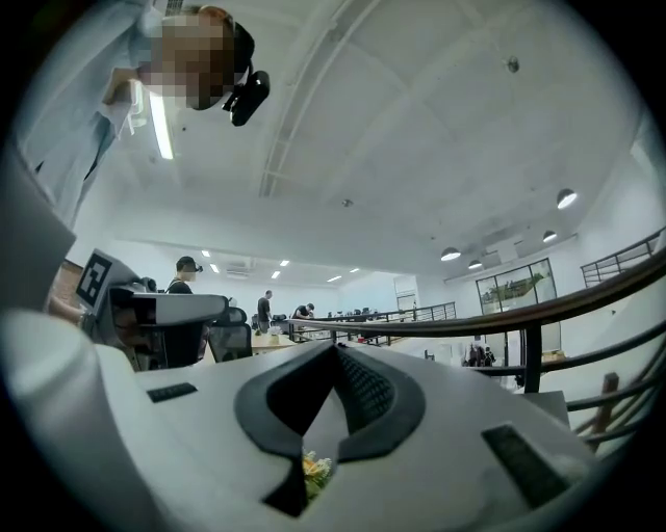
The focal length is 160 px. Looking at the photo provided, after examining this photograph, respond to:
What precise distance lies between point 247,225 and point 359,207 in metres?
2.62

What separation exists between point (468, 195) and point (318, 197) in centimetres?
373.0

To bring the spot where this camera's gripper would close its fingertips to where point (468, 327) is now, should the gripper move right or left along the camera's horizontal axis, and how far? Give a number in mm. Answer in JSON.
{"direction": "right", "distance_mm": 591}

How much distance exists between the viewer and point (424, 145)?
2164mm

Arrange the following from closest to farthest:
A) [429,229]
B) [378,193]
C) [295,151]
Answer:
[295,151], [378,193], [429,229]

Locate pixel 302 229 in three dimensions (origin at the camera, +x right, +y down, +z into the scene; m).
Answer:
(-0.689, -0.745, 3.310)

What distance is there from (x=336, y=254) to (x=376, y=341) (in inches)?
118.90

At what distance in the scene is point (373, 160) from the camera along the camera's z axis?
8.367 ft

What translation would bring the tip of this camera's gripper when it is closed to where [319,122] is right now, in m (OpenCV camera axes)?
(-0.205, -2.144, 1.752)

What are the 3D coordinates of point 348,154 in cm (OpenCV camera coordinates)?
(23.9, -191.4, 242.9)

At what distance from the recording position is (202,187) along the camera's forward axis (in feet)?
8.01

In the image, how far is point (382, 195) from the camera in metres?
3.42

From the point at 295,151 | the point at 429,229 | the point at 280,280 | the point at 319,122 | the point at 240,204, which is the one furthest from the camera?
the point at 280,280

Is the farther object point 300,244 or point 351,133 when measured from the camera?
point 300,244

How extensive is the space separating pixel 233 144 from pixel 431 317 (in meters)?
7.41

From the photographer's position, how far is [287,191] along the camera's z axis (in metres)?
3.13

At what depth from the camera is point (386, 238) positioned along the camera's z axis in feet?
14.48

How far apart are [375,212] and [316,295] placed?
11.653 feet

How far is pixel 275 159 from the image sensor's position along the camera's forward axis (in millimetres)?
2277

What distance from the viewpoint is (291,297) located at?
18.461ft

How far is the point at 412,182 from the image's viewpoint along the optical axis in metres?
2.98

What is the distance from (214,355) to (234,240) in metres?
2.24

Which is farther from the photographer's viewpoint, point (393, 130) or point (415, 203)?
point (415, 203)

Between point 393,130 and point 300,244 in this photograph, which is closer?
point 393,130

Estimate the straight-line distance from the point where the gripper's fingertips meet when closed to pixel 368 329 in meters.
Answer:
1.03

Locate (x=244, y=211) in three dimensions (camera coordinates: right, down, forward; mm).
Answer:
(-1784, -1035, 2790)

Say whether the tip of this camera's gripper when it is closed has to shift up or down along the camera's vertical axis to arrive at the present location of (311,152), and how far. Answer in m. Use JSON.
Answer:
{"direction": "up", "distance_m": 1.955}
